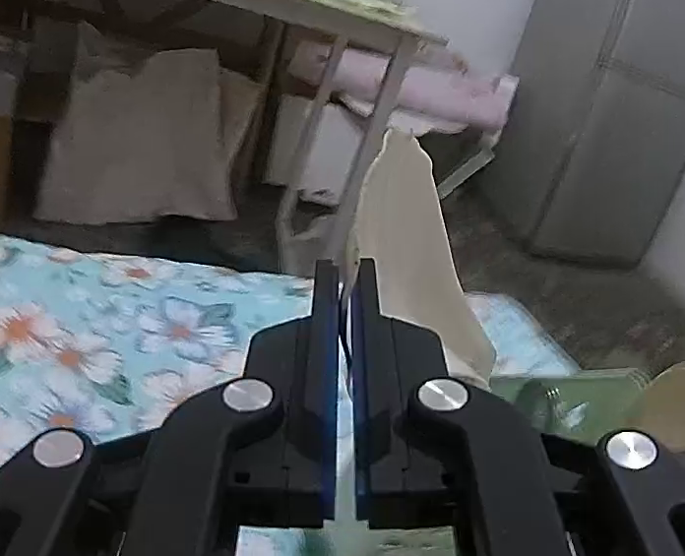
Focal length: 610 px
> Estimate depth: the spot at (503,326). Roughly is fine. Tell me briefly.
2 feet or so.
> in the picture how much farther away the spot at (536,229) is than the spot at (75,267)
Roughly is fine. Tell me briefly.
Close to 5 feet.
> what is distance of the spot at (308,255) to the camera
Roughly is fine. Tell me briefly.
About 5 feet.
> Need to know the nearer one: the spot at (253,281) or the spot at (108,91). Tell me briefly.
The spot at (253,281), it seems.
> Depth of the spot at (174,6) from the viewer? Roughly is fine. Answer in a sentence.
That's 6 feet.
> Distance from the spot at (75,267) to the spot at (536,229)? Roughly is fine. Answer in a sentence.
I'd say 6 feet.
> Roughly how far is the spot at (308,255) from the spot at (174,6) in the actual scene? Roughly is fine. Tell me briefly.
~3 feet
